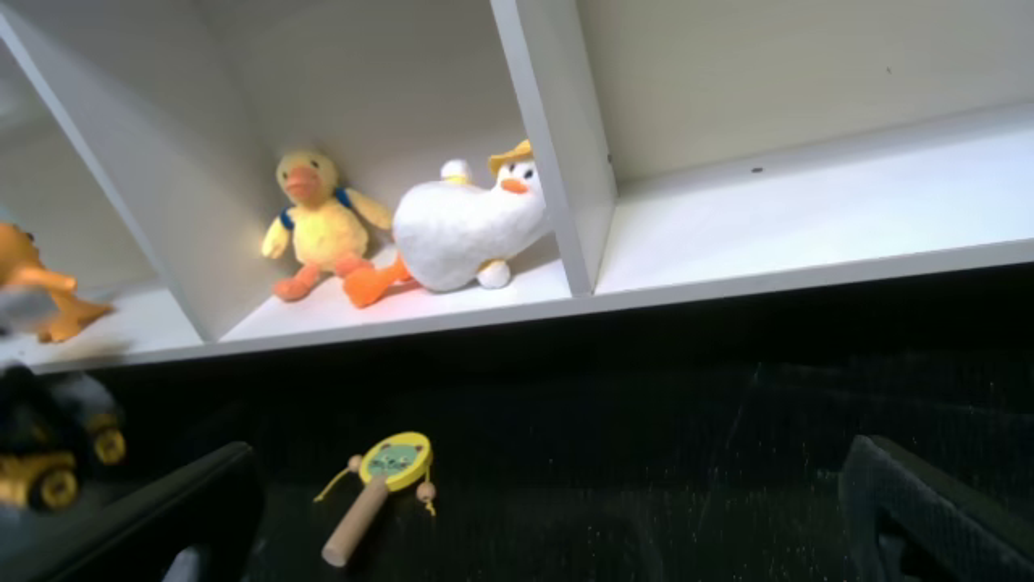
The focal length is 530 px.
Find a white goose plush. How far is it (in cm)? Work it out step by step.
Position in the image: (464, 227)
Edges: (429, 184), (457, 288)
Size in the image = sqrt((457 - 429)^2 + (288 - 184)^2) = 108 px
Physical size ≈ 7.5 cm
Depth = focal length * physical size / size in the image = 530 * 7.5 / 108 = 36.8 cm
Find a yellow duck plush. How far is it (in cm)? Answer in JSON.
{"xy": [317, 220], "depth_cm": 47.0}
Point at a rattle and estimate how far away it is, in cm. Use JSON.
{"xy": [393, 466], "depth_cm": 34.1}
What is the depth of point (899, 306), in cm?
35.5
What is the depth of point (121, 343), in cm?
48.6
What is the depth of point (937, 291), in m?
0.356
